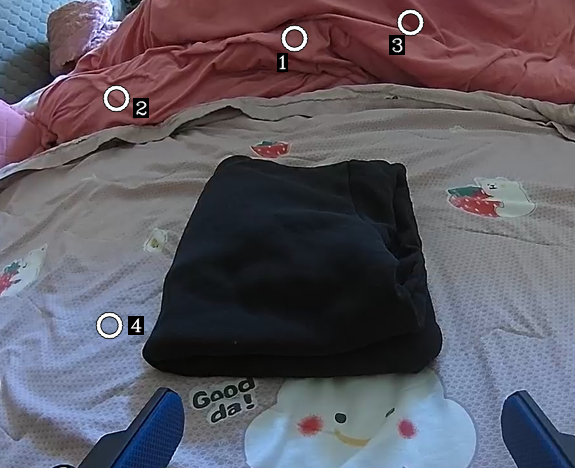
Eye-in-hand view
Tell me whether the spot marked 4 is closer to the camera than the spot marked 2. yep
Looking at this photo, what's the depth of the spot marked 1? 66.4 centimetres
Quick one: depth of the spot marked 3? 64.3 centimetres
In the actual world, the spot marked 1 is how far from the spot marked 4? 58.0 centimetres
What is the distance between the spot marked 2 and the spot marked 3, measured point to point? 56.8 centimetres
